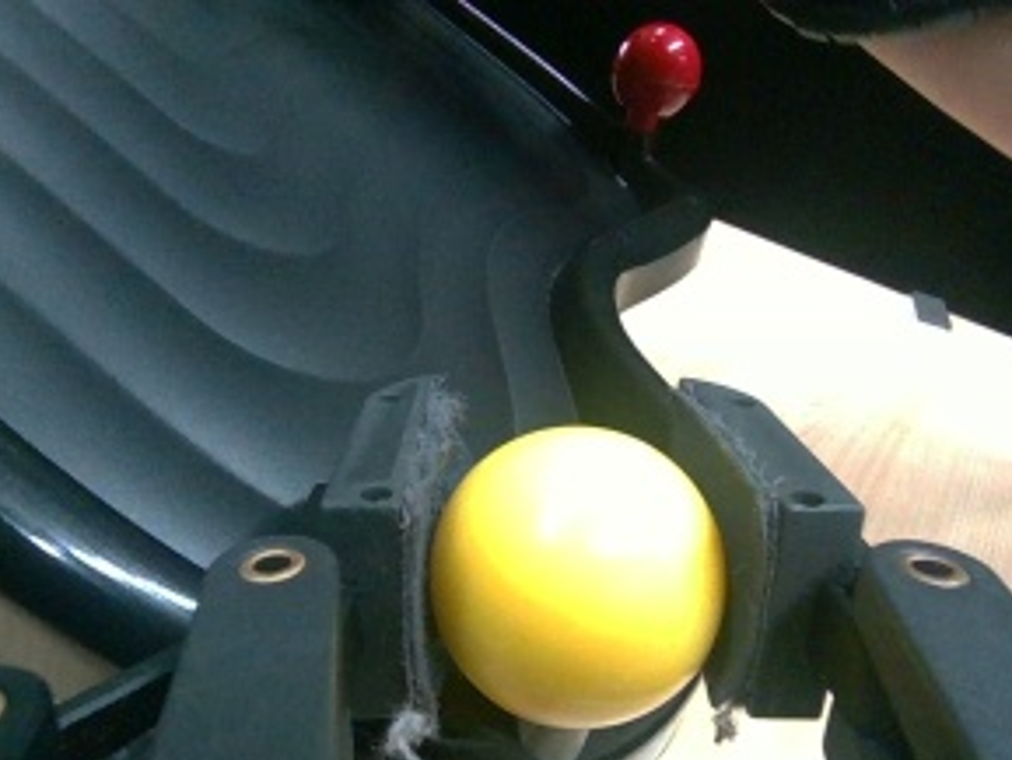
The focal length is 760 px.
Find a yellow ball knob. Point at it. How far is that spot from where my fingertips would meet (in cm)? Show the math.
Where the fingertips would meet: at (551, 471), depth ≈ 11.4 cm
Yellow ball knob: at (576, 572), depth ≈ 7.7 cm
Ahead = object depth − fingertip depth = 7.7 − 11.4 = -3.7 cm
Right of the fingertips ≈ -0.1 cm
Down from the fingertips ≈ 0.8 cm
Total distance = √(ahead² + right² + down²) = √((-3.7)² + (-0.1)² + 0.8²) = 3.8 cm
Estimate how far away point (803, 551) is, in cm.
7.0
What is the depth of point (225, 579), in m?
0.067
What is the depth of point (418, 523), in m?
0.077
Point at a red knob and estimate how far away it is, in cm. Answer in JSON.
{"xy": [656, 64], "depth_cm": 28.3}
